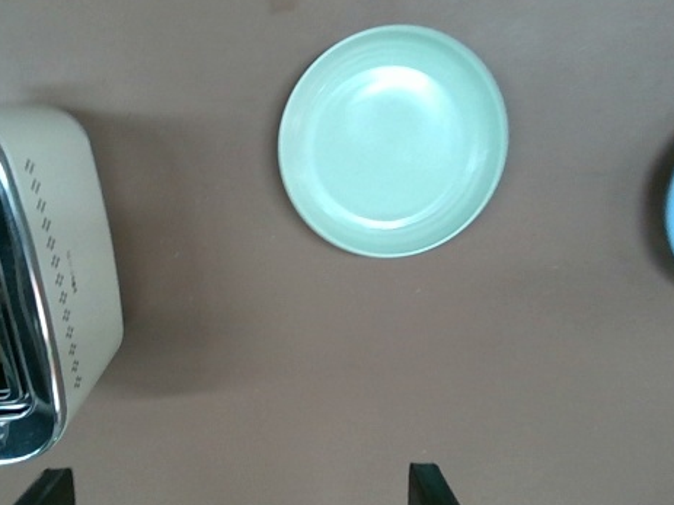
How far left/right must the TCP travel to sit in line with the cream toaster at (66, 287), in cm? Should be 14 centimeters to the left.
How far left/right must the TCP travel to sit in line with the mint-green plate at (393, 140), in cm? Should be 11 centimeters to the right.
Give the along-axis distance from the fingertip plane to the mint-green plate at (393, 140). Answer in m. Looks like 0.36 meters.
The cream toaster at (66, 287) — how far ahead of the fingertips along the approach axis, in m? Something like 0.24 meters.
